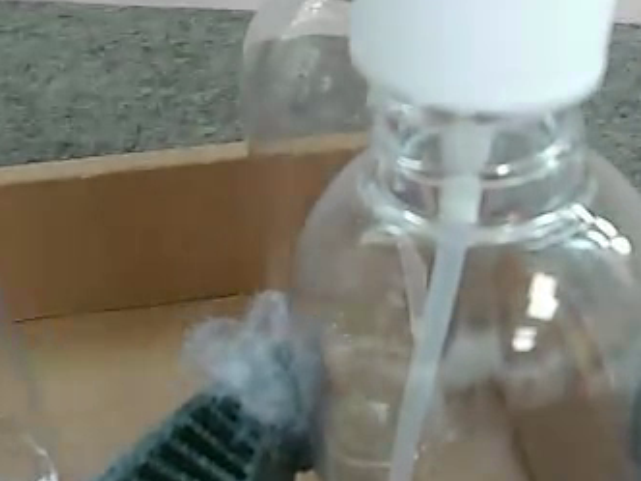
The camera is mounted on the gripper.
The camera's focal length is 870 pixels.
Who's closer to the camera, the spot at 10,476 or the spot at 528,147? the spot at 528,147
Measure how far the spot at 562,49 and the spot at 207,422 are from each other. 2.4 in
Measure the straight-line distance from the spot at 10,476 to the spot at 528,147. 5.2 in
Depth reading at the spot at 562,49? 3.2 in
Camera-to-spot at 207,422 range? 4.3 in
Let me know the depth of the spot at 481,43. 3.2 in
Quick check: how far is the spot at 481,43 from the spot at 479,128? 0.4 in
Does the spot at 153,68 appear deeper in the image than the spot at 479,128? True or false? true
